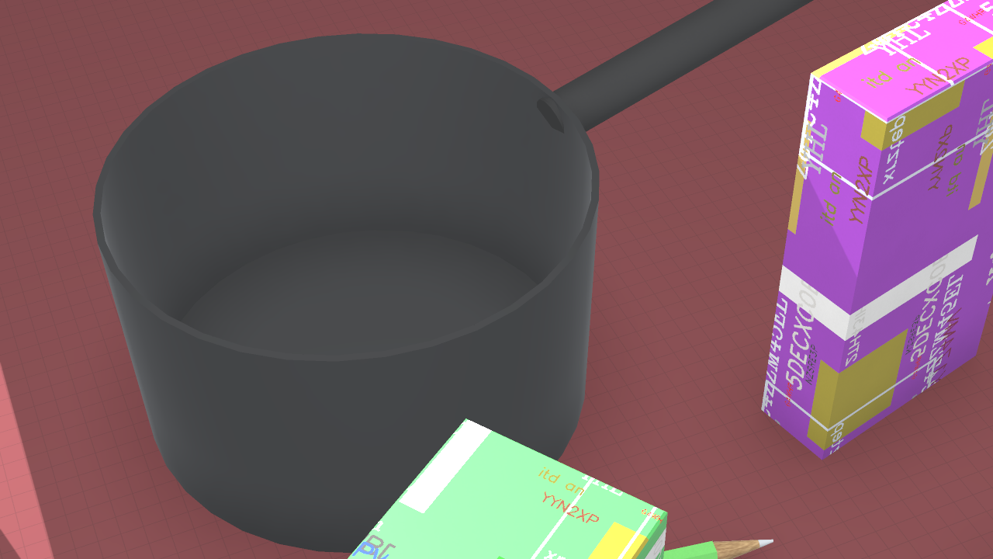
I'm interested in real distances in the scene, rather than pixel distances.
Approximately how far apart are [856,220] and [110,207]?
0.293 meters

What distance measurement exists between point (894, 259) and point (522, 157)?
178 millimetres

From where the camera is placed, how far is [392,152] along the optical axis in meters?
0.748

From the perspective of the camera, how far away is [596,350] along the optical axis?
72.5 cm

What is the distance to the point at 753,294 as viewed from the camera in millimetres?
750

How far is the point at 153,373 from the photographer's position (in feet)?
2.027

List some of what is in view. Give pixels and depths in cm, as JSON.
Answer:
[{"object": "box", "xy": [887, 227], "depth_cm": 59.5}]

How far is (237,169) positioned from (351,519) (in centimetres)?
18.6

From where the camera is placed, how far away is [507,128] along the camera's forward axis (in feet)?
2.328

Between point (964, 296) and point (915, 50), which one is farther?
point (964, 296)

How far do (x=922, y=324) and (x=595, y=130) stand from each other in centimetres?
23.8

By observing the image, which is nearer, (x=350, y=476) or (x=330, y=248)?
(x=350, y=476)

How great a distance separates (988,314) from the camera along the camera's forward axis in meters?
0.738

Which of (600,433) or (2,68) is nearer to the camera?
(600,433)

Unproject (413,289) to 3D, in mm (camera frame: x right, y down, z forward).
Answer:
(-39, 5, 750)

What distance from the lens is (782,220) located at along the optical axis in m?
0.787

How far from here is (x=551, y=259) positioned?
72.9 cm

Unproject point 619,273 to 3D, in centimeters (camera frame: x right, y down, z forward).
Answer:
(5.8, -0.3, 76.1)
